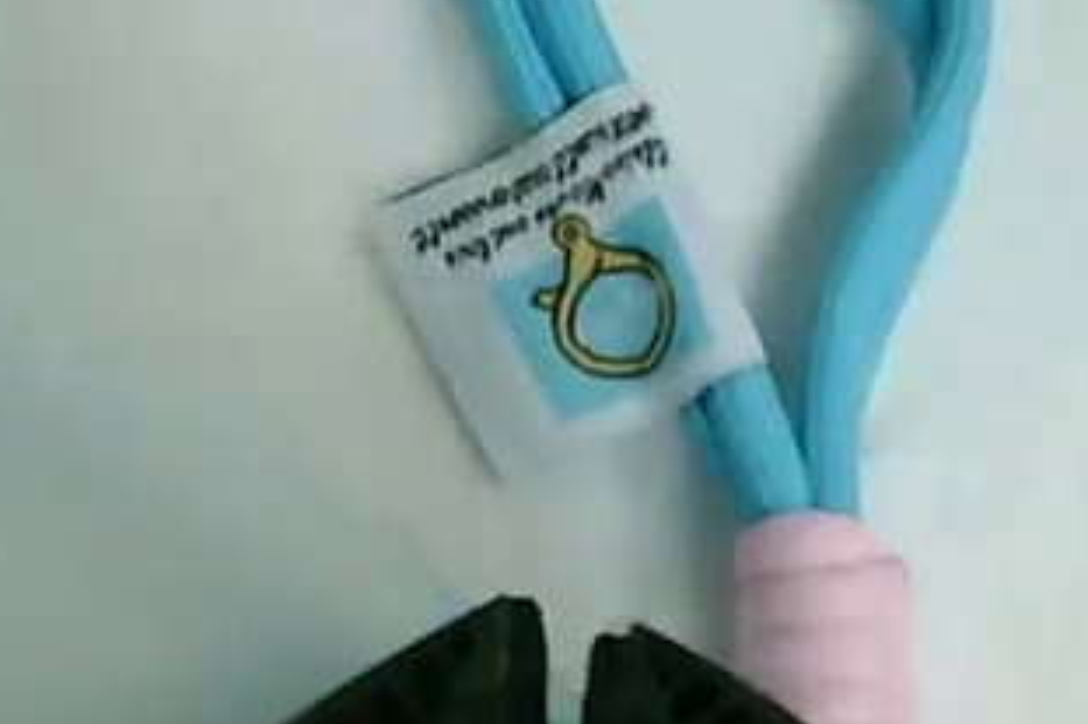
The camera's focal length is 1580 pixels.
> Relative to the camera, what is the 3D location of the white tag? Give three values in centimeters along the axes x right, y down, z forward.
0.0, -1.1, 15.5
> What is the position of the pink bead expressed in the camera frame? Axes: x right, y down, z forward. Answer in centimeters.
2.3, 1.6, 15.0
